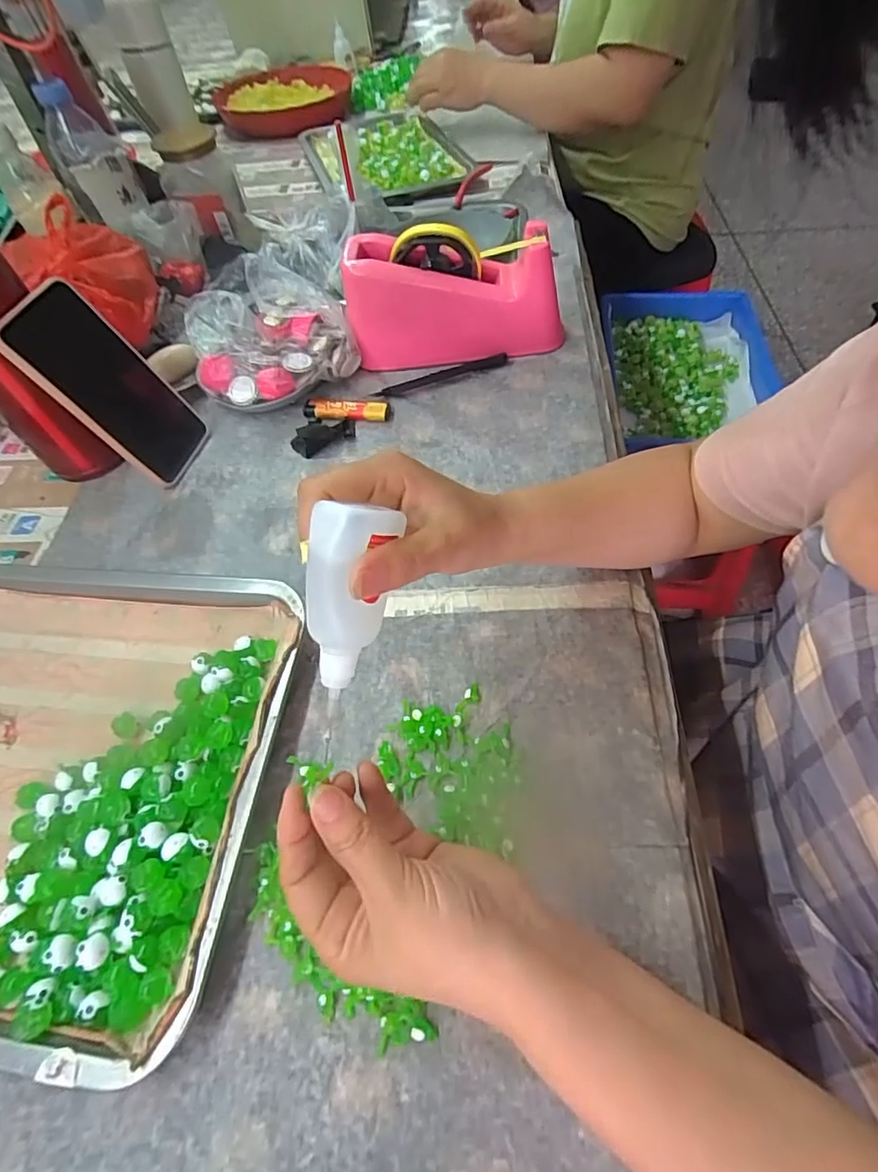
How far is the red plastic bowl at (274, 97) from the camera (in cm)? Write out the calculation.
Endpoints: (216, 110), (352, 83)
Physical span ≈ 24.6 cm
Apparent span = sqrt((352 - 216)^2 + (110 - 83)^2) = 139 px
Focal length ≈ 560 px
Depth = focal length * physical span / apparent span = 560 * 24.6 / 139 = 99.1 cm
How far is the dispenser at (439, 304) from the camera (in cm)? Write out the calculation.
Endpoints: (343, 295), (558, 297)
Physical span ≈ 20.4 cm
Apparent span = sqrt((558 - 343)^2 + (297 - 295)^2) = 215 px
Depth = focal length * physical span / apparent span = 560 * 20.4 / 215 = 53.1 cm
